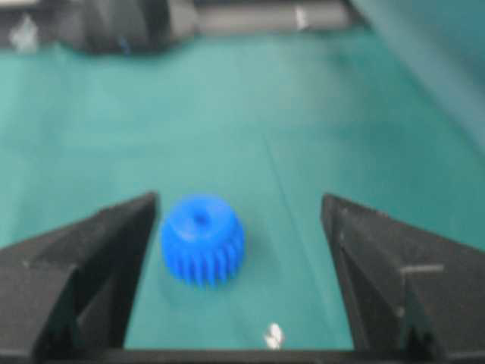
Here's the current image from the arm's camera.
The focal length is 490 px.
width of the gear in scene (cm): 6.5
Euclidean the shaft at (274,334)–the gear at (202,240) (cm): 8.9
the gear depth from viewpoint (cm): 35.8
